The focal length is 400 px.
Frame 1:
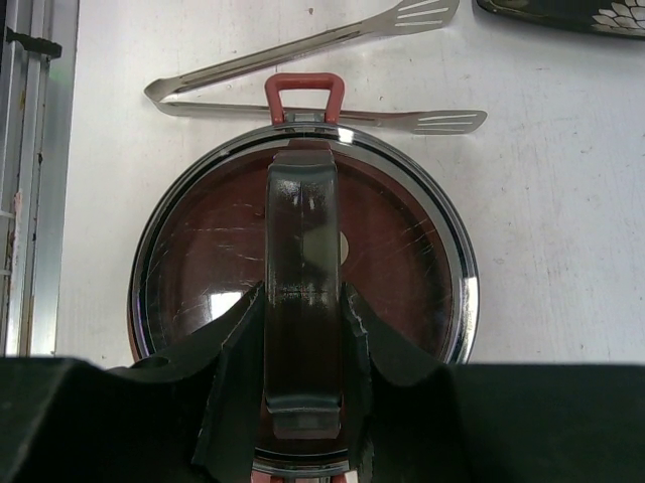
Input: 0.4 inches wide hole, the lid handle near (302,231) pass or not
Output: no
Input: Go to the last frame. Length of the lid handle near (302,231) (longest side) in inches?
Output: Probably 4.0 inches.
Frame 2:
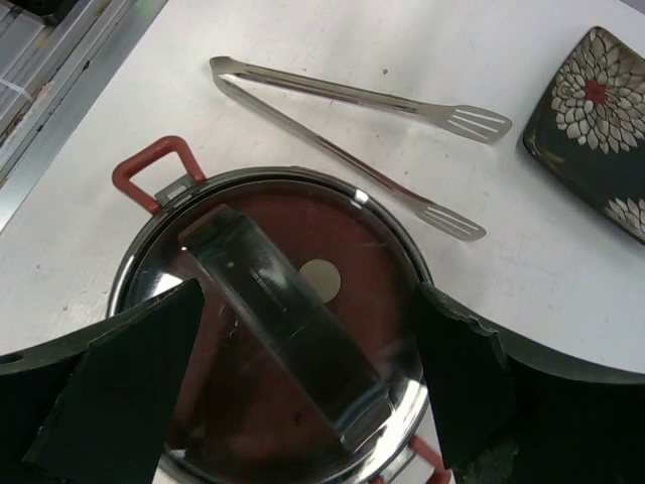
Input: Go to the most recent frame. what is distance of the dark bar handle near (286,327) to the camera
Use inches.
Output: The camera is 5.2 inches from the dark bar handle near (286,327).
